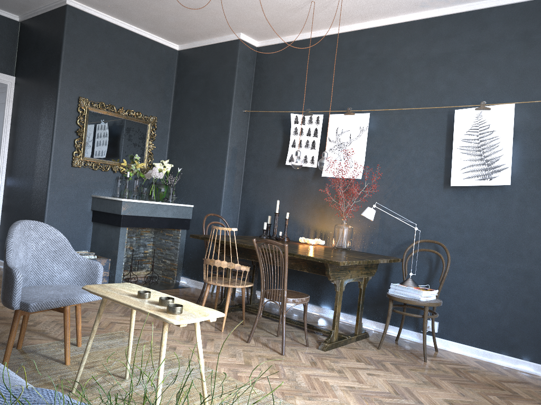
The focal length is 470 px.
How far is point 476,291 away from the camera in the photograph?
12.8ft

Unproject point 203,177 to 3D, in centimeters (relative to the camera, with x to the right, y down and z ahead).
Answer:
(-81, -39, 565)

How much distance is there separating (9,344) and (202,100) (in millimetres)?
3813

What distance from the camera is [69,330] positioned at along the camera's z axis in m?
2.77

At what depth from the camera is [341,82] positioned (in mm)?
4864

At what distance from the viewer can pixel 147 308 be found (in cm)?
211

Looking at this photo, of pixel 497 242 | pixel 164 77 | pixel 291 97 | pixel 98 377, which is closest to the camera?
pixel 98 377

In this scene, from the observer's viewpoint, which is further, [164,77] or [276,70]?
[164,77]

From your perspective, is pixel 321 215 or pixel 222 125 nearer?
pixel 321 215

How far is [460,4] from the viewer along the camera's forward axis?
4.10 meters

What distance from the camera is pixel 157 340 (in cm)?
340

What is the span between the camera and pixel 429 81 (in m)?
4.27

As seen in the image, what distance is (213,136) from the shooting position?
5.58 metres

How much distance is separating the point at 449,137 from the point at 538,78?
2.62 ft

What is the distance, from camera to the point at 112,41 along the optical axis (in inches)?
211

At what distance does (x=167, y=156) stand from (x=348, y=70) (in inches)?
103

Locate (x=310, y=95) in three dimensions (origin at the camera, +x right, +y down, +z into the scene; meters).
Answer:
(0.44, -1.25, 5.09)

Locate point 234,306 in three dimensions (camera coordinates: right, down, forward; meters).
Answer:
(-0.35, 0.94, 4.59)

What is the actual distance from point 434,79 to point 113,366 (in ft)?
11.6

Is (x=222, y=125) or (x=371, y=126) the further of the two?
(x=222, y=125)

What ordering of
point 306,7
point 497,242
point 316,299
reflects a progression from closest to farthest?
point 497,242 < point 306,7 < point 316,299

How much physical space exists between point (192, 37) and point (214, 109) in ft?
3.08

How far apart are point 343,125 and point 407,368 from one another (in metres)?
2.41
